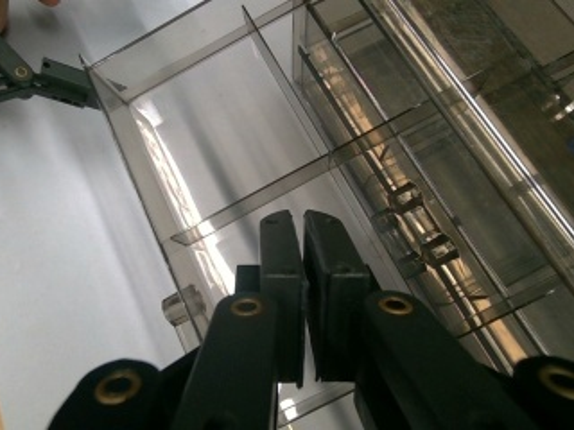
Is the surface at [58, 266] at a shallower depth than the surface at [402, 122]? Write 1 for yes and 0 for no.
0
